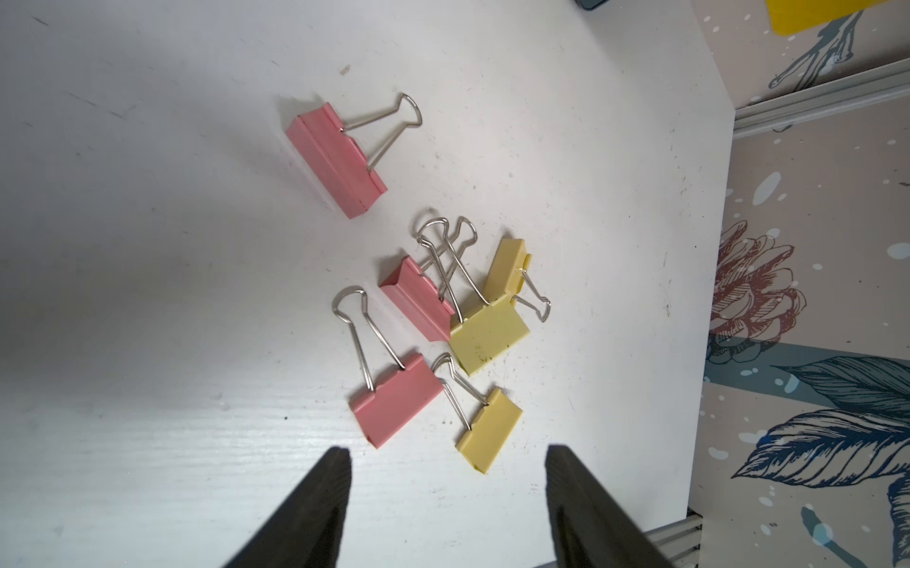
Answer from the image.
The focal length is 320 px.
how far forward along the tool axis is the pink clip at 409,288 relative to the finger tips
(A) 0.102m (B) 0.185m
(A)
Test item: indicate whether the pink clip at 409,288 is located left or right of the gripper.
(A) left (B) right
(A)
